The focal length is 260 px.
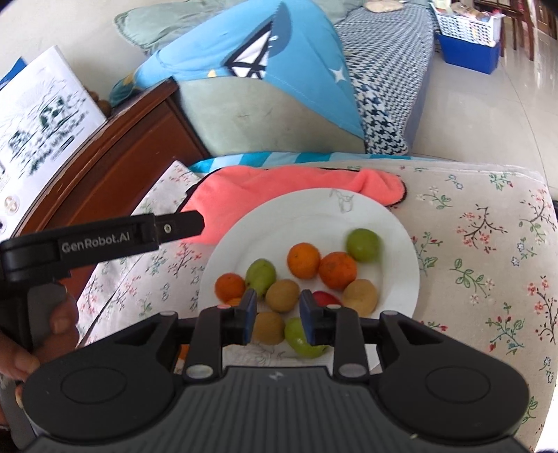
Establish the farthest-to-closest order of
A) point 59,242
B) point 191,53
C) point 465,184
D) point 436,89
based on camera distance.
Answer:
1. point 436,89
2. point 191,53
3. point 465,184
4. point 59,242

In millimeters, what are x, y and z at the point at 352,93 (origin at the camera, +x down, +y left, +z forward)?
(-189, -104, 301)

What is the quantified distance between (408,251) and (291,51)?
259mm

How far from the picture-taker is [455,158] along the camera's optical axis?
669mm

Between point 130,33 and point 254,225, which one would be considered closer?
point 254,225

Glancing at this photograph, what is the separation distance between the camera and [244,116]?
39.1 centimetres

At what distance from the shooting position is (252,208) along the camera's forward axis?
0.303m

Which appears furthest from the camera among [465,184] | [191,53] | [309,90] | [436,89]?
[436,89]

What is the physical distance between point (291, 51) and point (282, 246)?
234 millimetres

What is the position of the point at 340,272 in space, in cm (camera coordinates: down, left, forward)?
(3.0, -5.2, 19.9)

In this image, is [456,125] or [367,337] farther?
[456,125]

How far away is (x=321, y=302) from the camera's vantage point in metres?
0.191

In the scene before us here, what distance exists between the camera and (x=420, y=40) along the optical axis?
27.12 inches

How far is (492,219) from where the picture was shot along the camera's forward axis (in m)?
0.192

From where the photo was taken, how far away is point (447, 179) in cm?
24.4

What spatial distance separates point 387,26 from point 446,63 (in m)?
0.858

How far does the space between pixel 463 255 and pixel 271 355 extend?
0.191 meters

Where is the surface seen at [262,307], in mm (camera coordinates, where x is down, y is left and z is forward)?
(65, 11, 225)

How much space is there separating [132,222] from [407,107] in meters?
0.700

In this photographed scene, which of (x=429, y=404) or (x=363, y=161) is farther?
(x=363, y=161)

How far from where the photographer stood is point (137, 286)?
0.329 m

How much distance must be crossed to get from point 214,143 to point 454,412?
530 millimetres

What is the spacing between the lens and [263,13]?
226 millimetres
